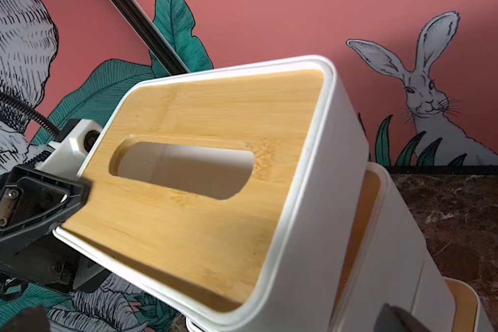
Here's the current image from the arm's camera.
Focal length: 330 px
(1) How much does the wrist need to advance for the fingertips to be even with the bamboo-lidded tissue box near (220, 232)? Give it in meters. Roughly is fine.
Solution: 0.05 meters
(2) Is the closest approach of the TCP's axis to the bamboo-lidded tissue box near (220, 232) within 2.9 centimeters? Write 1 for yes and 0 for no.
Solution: 1
